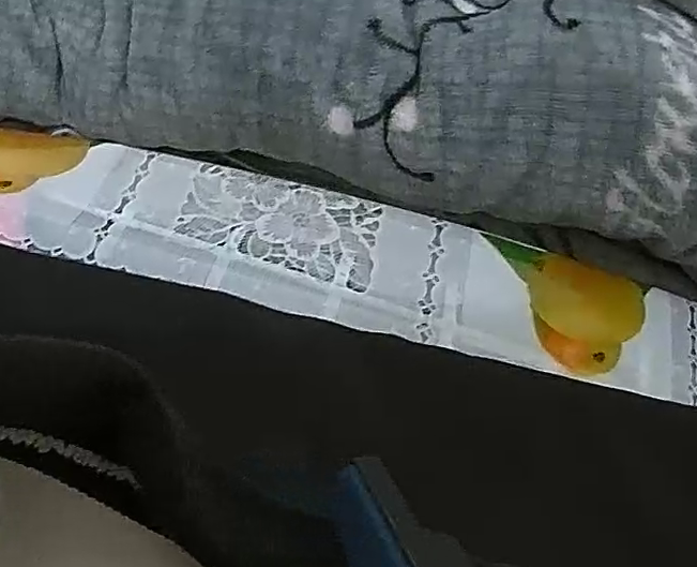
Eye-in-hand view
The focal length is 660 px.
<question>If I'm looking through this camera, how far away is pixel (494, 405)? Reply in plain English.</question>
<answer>Close to 8.2 inches.</answer>
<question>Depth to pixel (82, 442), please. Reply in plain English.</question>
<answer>It's about 4.7 inches away.</answer>
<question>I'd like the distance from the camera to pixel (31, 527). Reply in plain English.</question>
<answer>It's roughly 4.7 inches from the lens.</answer>
